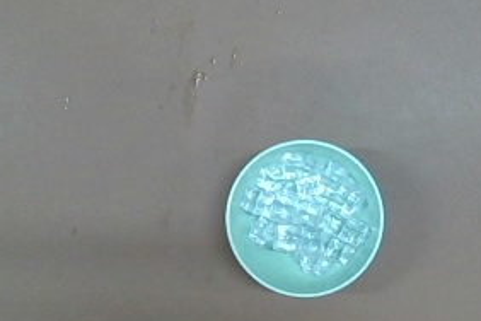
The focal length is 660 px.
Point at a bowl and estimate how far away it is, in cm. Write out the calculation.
Position in the image: (273, 268)
Edge pixels: (226, 218), (382, 218)
Size in pixels = 382 - 226 = 156 px
Real size ≈ 13.7 cm
Distance from the camera = focal length * real size / size in pixels = 660 * 13.7 / 156 = 58.0 cm
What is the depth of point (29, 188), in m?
0.62
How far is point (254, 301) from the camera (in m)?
0.62
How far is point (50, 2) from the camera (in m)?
0.61
